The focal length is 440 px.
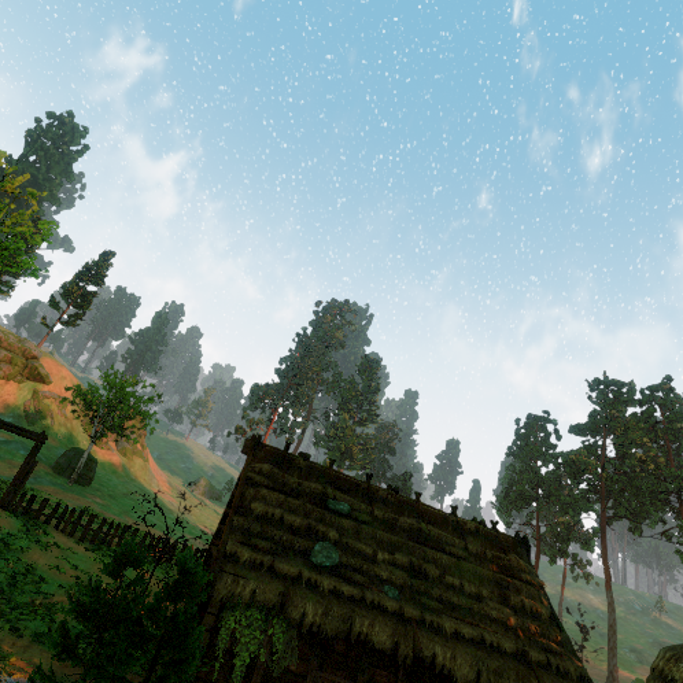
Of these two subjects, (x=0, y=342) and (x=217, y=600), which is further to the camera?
(x=0, y=342)

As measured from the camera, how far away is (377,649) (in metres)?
13.0

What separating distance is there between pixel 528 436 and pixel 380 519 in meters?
56.6

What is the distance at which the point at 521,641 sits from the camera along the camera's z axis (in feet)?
49.7

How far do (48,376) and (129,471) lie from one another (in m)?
14.4

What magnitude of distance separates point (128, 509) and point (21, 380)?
20.2 m

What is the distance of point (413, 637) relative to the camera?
43.9 ft

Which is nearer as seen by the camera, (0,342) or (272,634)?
(272,634)

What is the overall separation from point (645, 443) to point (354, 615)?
58978 mm

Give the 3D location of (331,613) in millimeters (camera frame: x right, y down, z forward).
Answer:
(-333, 7560, 12822)

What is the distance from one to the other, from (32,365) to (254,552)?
152 feet

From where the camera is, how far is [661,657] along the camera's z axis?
11797 millimetres

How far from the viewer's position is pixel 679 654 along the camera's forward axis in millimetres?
11456

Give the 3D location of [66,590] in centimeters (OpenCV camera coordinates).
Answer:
(-1121, 1006, 1807)

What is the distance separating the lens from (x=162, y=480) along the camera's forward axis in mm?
61226

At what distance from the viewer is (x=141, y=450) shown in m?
59.6

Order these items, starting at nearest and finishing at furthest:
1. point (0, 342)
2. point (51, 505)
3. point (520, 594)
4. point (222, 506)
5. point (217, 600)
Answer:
point (217, 600)
point (520, 594)
point (51, 505)
point (0, 342)
point (222, 506)

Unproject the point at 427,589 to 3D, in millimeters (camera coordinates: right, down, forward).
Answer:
(2743, 8028, 15075)

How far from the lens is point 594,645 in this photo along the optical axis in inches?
2753

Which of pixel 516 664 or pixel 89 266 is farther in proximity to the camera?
pixel 89 266

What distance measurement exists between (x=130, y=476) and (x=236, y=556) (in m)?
45.2

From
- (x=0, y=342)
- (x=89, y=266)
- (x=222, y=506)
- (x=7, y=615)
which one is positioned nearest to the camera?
(x=7, y=615)

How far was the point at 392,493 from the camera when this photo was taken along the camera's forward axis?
61.2ft
